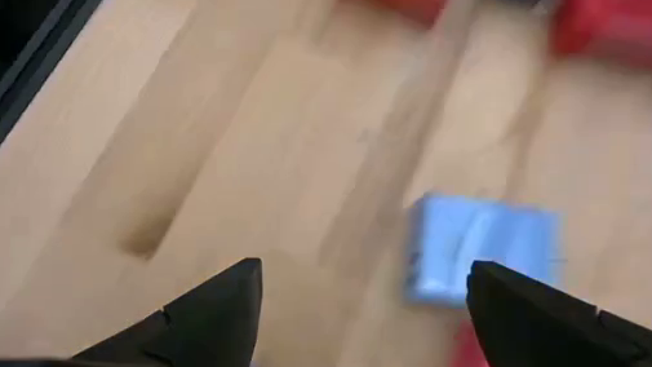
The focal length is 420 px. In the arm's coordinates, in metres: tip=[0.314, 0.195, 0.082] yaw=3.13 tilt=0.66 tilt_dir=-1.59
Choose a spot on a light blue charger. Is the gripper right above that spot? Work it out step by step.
Light blue charger: at (468, 230)
Going straight down, the gripper lands at: (345, 300)
Gap right in the image ≈ 0.049 m
Gap up in the image ≈ 0.026 m
Image right, in the arm's axes = (cos(yaw), sin(yaw)) = (cos(3.13), sin(3.13)) = (-1.000, 0.012)
Image up, in the arm's axes = (-sin(yaw), cos(yaw)) = (-0.012, -1.000)
Move = gap right · image right + gap up · image up = 0.049 · (-1.000, 0.012) + 0.026 · (-0.012, -1.000) = (-0.049, -0.025) m
Goal = tip + move = (0.314, 0.195) + (-0.049, -0.025) = (0.265, 0.170) m
Length of the move = √((-0.049)² + (-0.025)²) = 0.055 m
Lined up (within 0.02 m)? 0.055 ≥ 0.02, so no
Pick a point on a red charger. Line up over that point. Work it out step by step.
Red charger: at (622, 18)
Going straight down, the gripper lands at: (345, 300)
Gap right in the image ≈ 0.133 m
Gap up in the image ≈ 0.129 m
Image right, in the arm's axes = (cos(yaw), sin(yaw)) = (cos(3.13), sin(3.13)) = (-1.000, 0.012)
Image up, in the arm's axes = (-sin(yaw), cos(yaw)) = (-0.012, -1.000)
Move = gap right · image right + gap up · image up = 0.133 · (-1.000, 0.012) + 0.129 · (-0.012, -1.000) = (-0.135, -0.127) m
Goal = tip + move = (0.314, 0.195) + (-0.135, -0.127) = (0.179, 0.068) m
Length of the move = √((-0.135)² + (-0.127)²) = 0.185 m
Already lined up (within 0.02 m)? 0.185 ≥ 0.02, so no
